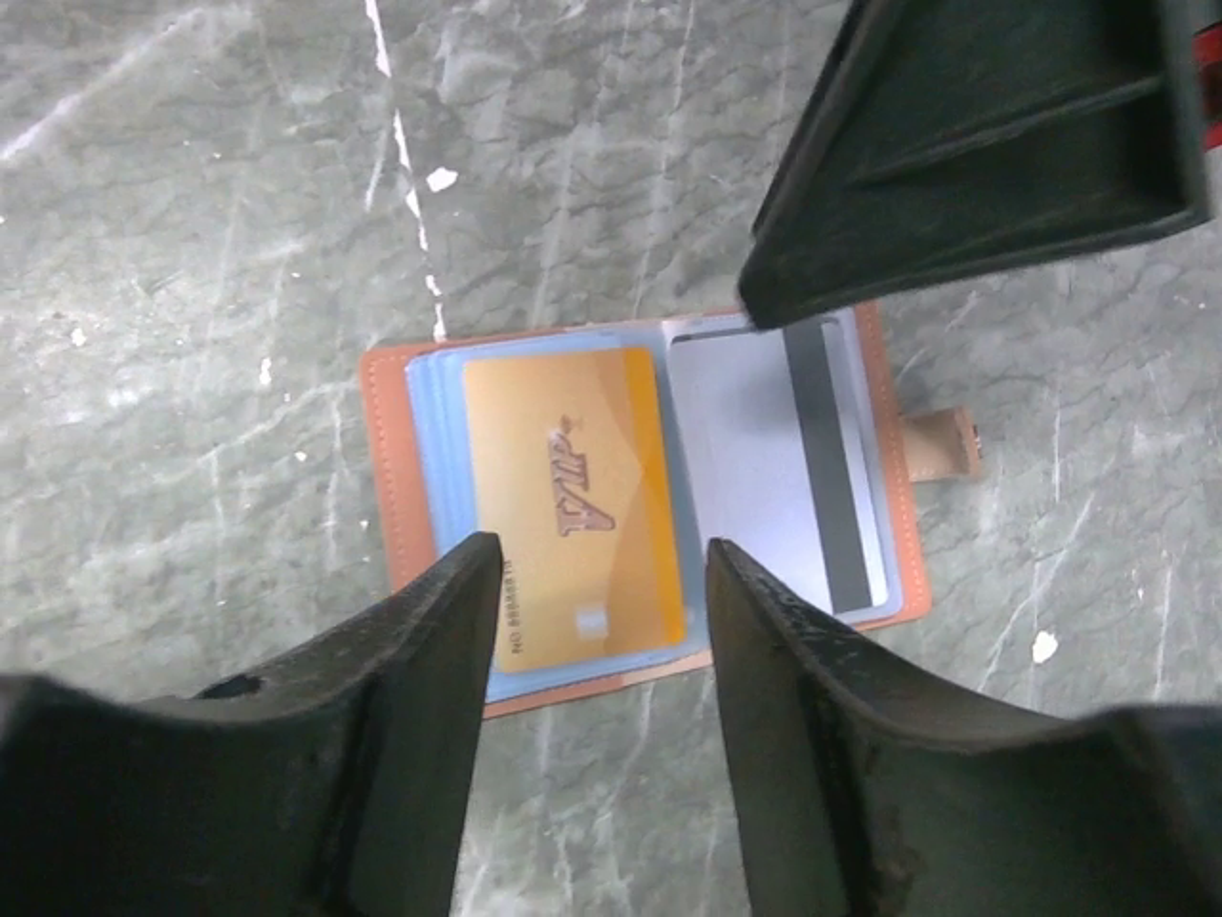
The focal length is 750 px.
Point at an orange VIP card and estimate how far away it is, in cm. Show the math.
Position in the image: (566, 425)
Endpoints: (555, 354), (593, 657)
Size in the image = sqrt((593 - 555)^2 + (657 - 354)^2) = 305 px
Physical size: about 8.5 cm
Depth = focal length * physical size / size in the image = 750 * 8.5 / 305 = 20.9 cm
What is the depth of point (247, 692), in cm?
7.1
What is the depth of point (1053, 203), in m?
0.130
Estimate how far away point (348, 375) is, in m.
0.208
